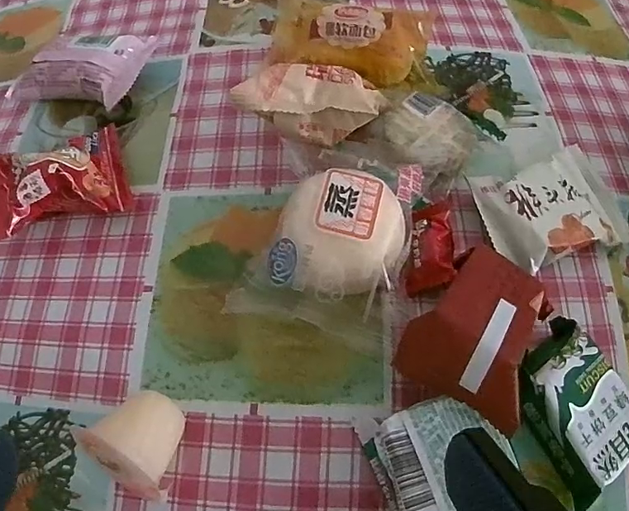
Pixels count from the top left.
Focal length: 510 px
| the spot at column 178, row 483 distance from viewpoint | 0.22 metres. |
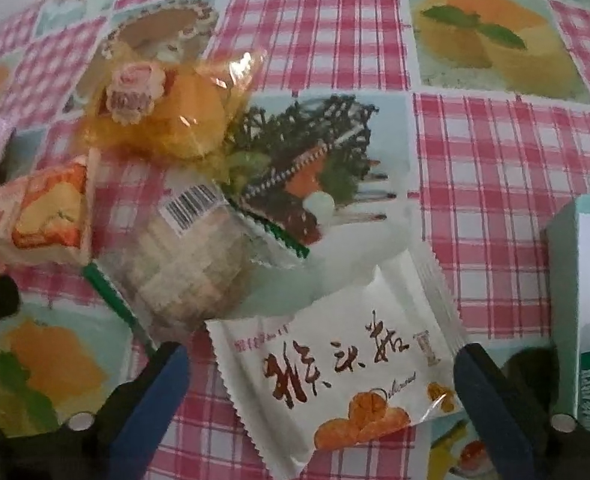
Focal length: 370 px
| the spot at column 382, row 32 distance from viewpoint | 0.20 metres. |
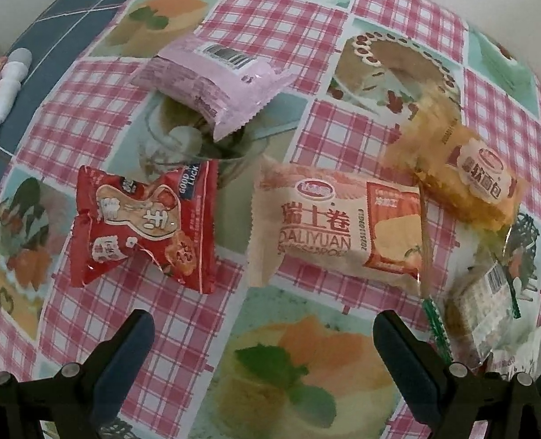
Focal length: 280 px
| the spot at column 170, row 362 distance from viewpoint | 0.14 metres. |
